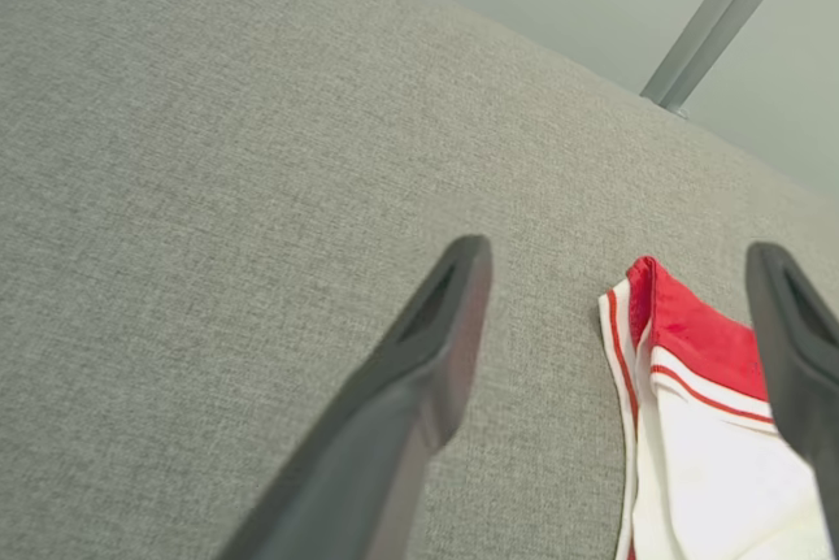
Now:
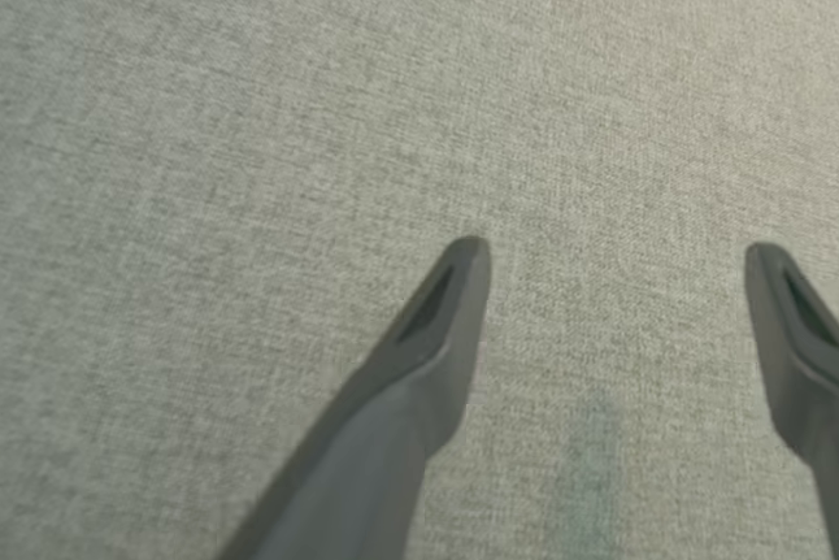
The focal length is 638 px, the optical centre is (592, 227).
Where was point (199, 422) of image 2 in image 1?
[170, 450]
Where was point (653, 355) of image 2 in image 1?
[481, 426]
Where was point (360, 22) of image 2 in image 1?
[298, 199]
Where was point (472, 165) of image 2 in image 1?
[365, 296]
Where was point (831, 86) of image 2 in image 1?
[643, 246]
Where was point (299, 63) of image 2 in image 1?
[254, 226]
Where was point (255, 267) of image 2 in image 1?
[214, 355]
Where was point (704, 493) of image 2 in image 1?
[508, 519]
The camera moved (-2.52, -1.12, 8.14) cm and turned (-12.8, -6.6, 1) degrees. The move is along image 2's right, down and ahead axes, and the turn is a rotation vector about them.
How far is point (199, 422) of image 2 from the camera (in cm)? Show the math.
Match in image 1: (170, 450)
Lens distortion: too large to triangulate
Depth by eye ≈ 10.4 cm
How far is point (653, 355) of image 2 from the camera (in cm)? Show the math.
Match in image 1: (481, 426)
Lens distortion: small
Without the rotation = (481, 426) rotated by (12.8, 6.6, -1) degrees = (561, 277)
Disparity in x = 561 − 653 = -92 px
Pixels from centre = 561 − 592 = -31 px
Depth = (focal length × move right − pixels from centre × move ahead) ÷ disparity = (638 × (-2.52) − (-31) × 8.14) ÷ (-92) = (-1607.76 − (-252.34)) ÷ (-92) = -1355.42 ÷ (-92) = 14.7 cm
